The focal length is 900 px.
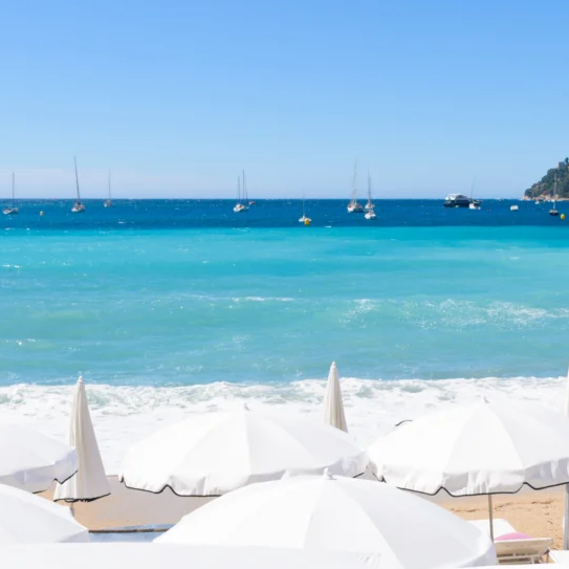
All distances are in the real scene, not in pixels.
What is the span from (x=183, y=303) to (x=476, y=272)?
16543 millimetres

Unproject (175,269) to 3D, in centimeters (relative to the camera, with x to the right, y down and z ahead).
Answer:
(-528, -70, 4346)

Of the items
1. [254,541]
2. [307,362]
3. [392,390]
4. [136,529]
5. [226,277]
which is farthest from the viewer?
[226,277]

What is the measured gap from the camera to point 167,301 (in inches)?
1215

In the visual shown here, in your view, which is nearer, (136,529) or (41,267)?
(136,529)

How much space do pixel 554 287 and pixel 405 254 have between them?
20100 millimetres

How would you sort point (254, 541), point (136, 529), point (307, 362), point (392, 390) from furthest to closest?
point (307, 362), point (392, 390), point (136, 529), point (254, 541)

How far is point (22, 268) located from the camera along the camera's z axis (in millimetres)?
44127

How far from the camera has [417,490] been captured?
6.46 m

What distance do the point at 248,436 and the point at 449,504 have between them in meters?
4.31

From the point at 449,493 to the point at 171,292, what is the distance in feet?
89.9

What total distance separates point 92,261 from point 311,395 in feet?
111

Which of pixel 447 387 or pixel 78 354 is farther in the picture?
pixel 78 354

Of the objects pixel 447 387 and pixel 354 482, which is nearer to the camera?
pixel 354 482

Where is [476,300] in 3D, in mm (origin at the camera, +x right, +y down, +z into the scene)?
(6556, 546, 31108)

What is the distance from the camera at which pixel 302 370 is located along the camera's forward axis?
63.5 feet

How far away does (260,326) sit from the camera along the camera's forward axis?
1003 inches

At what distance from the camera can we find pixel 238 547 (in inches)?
113

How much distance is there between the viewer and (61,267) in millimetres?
44848

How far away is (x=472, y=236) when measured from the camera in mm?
74894

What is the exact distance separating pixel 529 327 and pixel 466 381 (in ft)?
25.3

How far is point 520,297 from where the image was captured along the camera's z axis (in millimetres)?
32048

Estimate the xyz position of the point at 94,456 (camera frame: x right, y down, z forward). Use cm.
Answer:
(-192, 174, 903)
